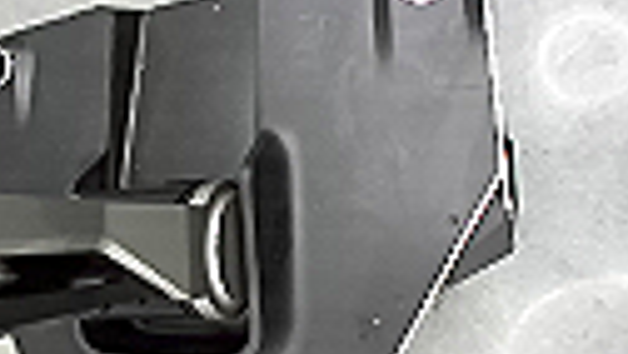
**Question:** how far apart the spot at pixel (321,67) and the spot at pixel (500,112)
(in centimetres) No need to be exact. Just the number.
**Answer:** 17

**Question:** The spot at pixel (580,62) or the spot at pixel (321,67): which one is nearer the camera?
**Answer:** spot at pixel (321,67)

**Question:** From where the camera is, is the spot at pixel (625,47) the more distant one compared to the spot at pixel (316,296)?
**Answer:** yes

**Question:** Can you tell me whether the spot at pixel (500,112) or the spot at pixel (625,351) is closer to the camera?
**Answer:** spot at pixel (500,112)

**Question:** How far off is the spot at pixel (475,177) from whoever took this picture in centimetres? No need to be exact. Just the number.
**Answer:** 38

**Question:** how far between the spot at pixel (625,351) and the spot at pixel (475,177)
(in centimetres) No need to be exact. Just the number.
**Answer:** 43

